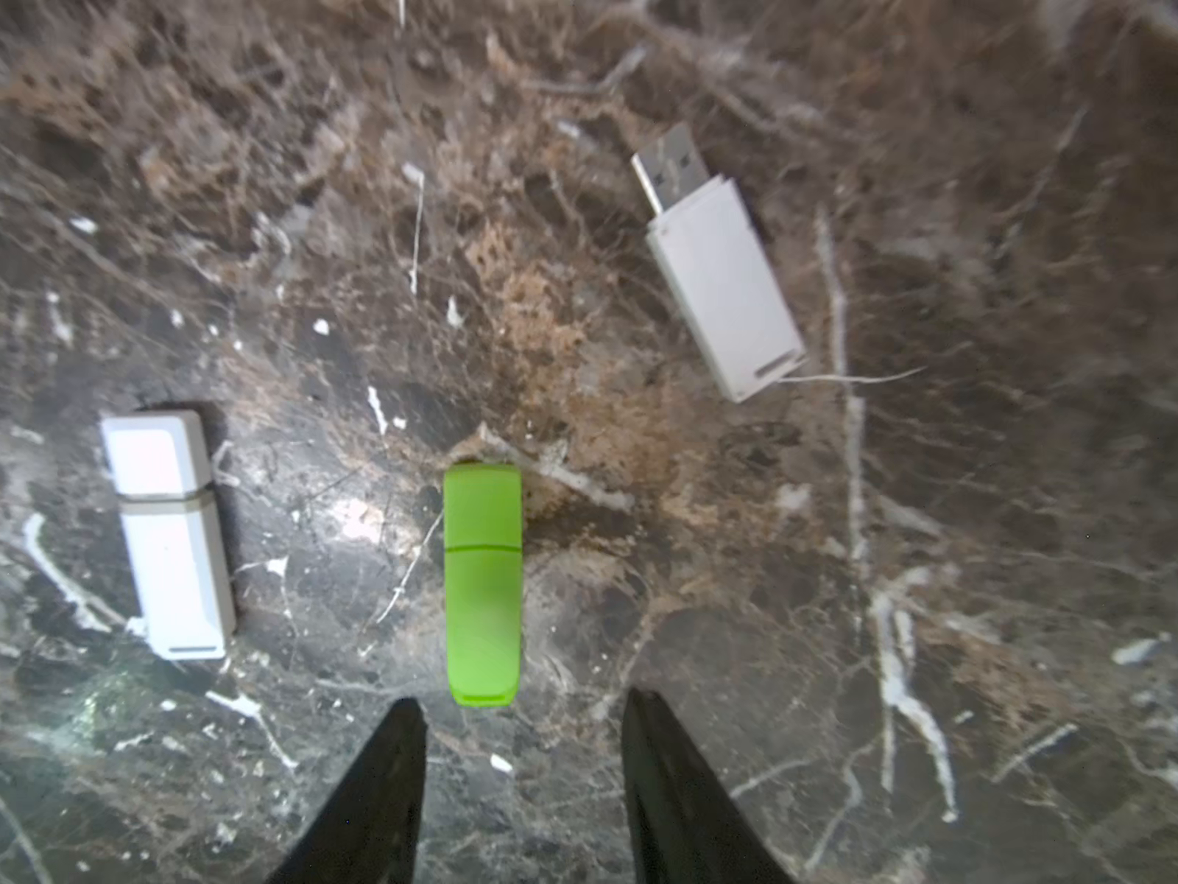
(1) Guess how far the green USB drive seen at column 483, row 581 is from the lens.
Solution: Approx. 0.118 metres
(2) What is the longest dimension of the capped white drive seen at column 170, row 535?
Solution: Approx. 0.058 metres
(3) dist the capped white drive seen at column 170, row 535 to the green USB drive seen at column 483, row 581?
Solution: Approx. 0.072 metres
